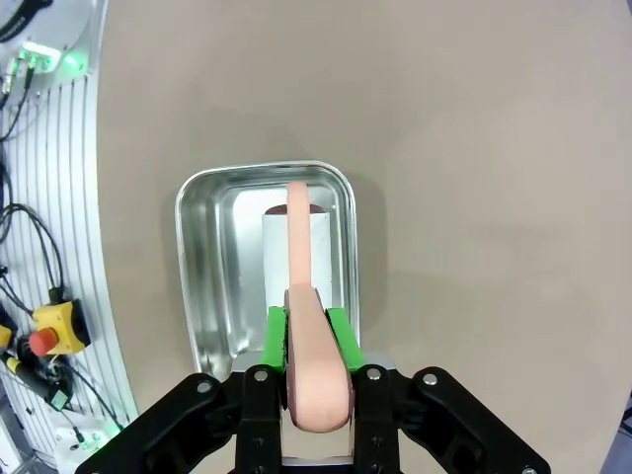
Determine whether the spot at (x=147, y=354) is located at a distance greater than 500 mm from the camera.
no
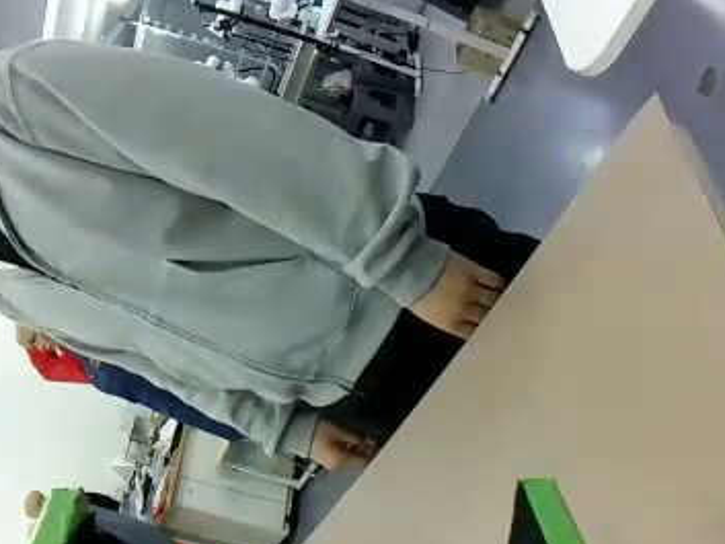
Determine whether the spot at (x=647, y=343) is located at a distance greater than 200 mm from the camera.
yes
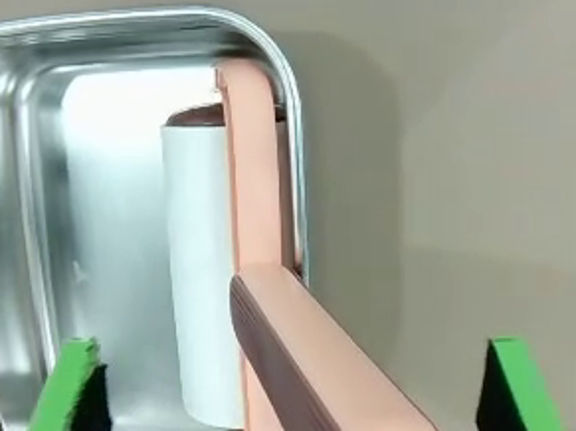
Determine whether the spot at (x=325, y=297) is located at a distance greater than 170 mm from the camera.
yes
